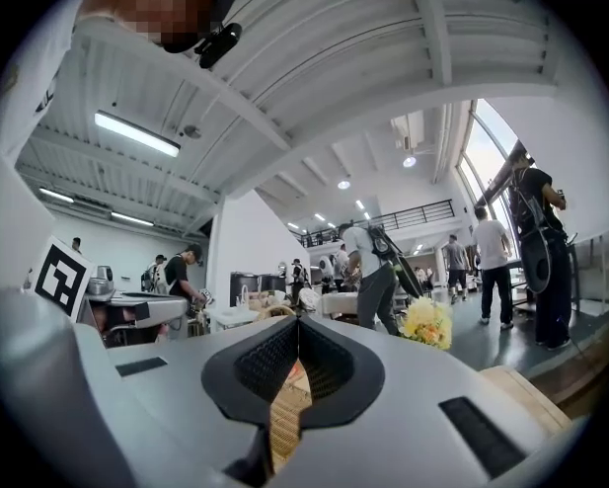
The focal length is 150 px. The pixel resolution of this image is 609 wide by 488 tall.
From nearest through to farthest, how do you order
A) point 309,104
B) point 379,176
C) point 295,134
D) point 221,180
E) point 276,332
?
point 276,332 < point 309,104 < point 295,134 < point 221,180 < point 379,176

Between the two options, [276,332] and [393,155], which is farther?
[393,155]

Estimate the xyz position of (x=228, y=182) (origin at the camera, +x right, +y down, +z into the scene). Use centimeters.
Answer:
(-132.7, -108.0, 231.9)

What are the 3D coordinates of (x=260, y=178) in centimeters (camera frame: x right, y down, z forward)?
(-64.1, -95.0, 199.5)

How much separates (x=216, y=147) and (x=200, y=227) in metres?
2.798

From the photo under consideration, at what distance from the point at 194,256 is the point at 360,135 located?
19.191ft

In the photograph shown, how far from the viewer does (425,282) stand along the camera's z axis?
2766mm

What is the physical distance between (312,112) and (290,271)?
3.822 metres

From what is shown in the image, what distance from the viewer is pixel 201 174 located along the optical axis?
2.034m

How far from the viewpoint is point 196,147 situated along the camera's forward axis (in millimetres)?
1538

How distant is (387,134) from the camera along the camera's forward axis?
399.7cm

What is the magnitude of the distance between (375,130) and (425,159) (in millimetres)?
2509

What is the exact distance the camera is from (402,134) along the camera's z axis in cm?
344.0

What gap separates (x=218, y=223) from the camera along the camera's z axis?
2229 mm

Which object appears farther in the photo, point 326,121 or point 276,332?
point 326,121

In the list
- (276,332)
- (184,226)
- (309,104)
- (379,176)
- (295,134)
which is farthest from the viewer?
(379,176)

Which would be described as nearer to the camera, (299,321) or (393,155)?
(299,321)

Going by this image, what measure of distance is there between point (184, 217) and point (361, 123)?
14.388ft

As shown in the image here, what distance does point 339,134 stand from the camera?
4.491 ft

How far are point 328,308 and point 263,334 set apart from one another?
1.761 metres

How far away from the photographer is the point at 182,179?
2.010 meters

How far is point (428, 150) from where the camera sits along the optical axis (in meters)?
3.770

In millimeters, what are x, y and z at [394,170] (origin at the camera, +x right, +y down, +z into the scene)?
(3767, -3064, 5316)
